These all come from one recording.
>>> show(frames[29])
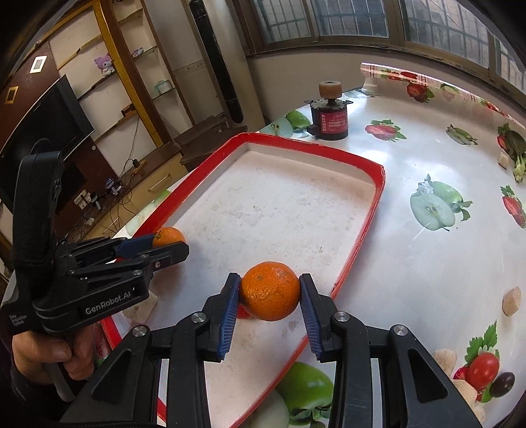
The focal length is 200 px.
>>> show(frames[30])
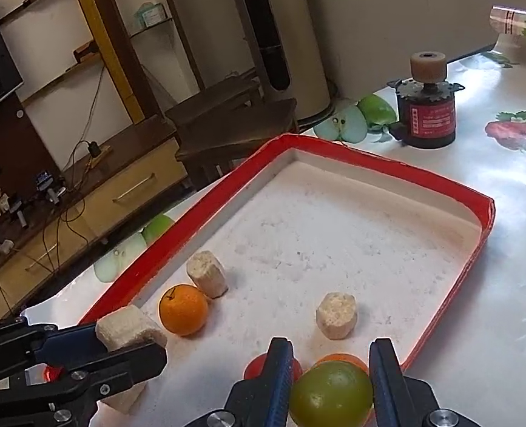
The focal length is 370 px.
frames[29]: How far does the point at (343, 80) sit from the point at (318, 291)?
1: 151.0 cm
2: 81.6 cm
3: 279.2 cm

1

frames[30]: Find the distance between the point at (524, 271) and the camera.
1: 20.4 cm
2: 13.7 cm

1

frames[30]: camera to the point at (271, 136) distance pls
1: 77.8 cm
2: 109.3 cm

2

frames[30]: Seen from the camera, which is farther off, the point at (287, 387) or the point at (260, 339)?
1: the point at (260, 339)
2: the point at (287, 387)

1

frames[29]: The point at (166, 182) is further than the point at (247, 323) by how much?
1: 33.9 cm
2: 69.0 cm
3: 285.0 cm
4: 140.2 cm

4

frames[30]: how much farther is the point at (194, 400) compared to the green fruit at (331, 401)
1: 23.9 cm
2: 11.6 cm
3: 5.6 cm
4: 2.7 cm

2

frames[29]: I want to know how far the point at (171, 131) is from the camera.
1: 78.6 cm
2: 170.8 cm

2

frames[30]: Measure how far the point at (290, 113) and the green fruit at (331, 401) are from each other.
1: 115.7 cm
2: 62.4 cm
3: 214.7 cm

1

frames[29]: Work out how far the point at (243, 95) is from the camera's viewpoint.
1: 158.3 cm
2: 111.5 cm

1

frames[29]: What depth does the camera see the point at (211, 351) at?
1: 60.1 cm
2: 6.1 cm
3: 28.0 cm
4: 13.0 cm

2

